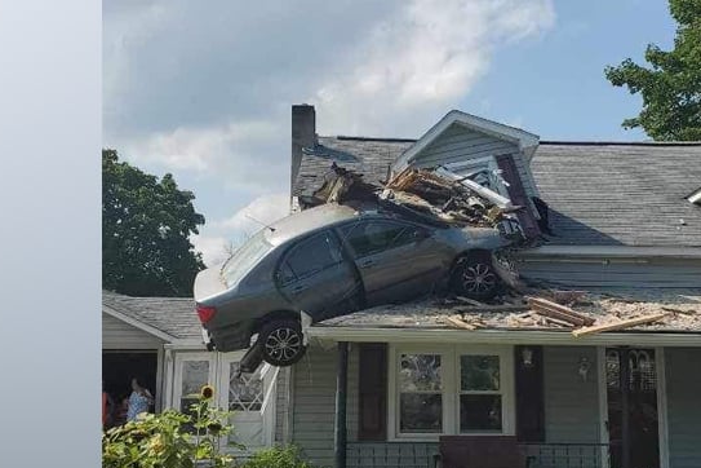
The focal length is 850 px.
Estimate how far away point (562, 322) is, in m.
8.398
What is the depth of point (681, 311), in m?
8.801
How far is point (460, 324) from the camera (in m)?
8.297
